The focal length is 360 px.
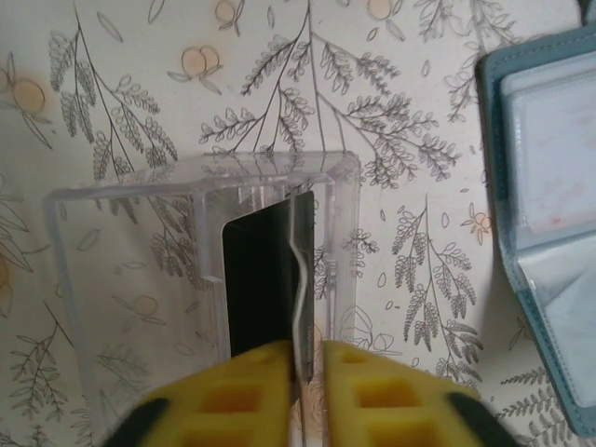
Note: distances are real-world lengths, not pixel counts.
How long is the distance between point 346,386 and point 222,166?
9.5cm

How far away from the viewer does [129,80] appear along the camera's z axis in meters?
0.129

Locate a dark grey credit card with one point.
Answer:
(256, 279)

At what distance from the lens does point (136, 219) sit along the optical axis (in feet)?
0.471

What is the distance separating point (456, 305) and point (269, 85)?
0.413 ft

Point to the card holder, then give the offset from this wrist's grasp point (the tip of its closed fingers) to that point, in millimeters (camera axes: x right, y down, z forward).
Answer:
(549, 205), offset (97, -42, 50)

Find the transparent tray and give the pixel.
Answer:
[130, 200]

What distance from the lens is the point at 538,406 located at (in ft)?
0.611

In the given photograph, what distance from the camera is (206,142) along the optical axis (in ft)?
0.451

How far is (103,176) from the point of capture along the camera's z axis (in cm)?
13.8

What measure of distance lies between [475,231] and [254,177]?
0.097 metres

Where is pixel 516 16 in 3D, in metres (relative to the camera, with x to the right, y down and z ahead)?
(0.080, -0.077, 0.133)

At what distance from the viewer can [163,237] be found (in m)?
0.146

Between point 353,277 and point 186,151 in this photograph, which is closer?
point 186,151

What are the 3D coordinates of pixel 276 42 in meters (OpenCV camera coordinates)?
(-0.009, -0.065, 0.130)

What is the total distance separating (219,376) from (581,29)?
6.57 inches

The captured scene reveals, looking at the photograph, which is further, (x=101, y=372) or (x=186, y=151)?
(x=101, y=372)

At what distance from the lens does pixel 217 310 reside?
0.157 metres

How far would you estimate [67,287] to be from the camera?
15.0cm

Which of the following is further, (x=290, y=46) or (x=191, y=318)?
(x=191, y=318)
